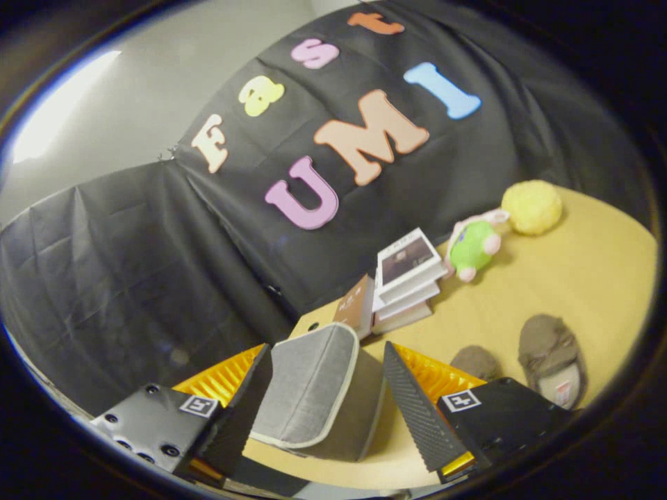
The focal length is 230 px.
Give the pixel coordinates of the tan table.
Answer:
[582, 278]

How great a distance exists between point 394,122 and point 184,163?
1.22 m

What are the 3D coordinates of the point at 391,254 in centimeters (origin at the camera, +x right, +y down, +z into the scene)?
(17.8, 1.5, 68.4)

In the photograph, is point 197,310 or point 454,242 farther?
point 197,310

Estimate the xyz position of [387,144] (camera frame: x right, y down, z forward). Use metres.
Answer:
(0.206, -0.464, 0.772)

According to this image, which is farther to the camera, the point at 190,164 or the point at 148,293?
the point at 190,164

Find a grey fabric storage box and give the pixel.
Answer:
[308,389]

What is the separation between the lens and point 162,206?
929mm

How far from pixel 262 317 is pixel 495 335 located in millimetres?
932

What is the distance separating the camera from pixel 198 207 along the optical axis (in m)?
1.04

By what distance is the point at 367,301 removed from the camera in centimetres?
59.7

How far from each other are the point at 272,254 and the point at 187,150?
96.0 centimetres

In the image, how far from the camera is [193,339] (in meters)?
0.71

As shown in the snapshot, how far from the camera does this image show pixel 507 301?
0.35 metres

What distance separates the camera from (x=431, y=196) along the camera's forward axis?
2.606ft

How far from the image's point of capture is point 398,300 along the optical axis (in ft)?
1.65

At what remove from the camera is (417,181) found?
2.597ft

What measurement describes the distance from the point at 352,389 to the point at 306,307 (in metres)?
0.88

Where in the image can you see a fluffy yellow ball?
[531, 206]
